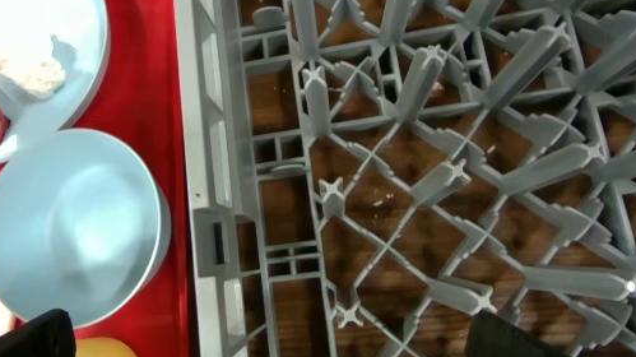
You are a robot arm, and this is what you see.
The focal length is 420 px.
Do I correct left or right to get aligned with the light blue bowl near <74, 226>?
left
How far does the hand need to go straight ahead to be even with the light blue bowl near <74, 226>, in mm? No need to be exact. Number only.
178
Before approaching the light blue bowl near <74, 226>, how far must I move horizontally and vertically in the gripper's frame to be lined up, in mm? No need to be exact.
139 to the left; 79 down
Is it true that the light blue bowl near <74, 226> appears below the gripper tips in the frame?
no
